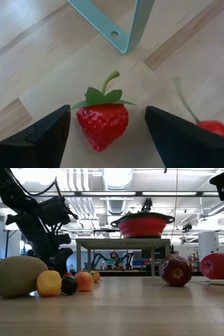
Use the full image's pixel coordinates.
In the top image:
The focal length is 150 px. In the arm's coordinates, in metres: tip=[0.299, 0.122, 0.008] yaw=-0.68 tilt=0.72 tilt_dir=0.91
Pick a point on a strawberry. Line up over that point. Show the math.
Strawberry: at (102, 122)
Going straight down, the gripper lands at: (108, 111)
Offset right in the picture ~ -0.005 m
Offset up in the picture ~ -0.011 m
Picture right, in the arm's axes = (cos(yaw), sin(yaw)) = (cos(-0.68), sin(-0.68)) = (0.778, -0.629)
Picture up, in the arm's axes = (-sin(yaw), cos(yaw)) = (0.629, 0.778)
Move = offset right * picture right + offset up * picture up = -0.005 * (0.778, -0.629) + (-0.011) * (0.629, 0.778) = (-0.011, -0.005) m
Target = tip + move = (0.299, 0.122) + (-0.011, -0.005) = (0.288, 0.117) m
Length of the move = sqrt((-0.011)**2 + (-0.005)**2) = 0.012 m
Lined up to begin with (within 0.02 m)? 0.012 < 0.02, so yes
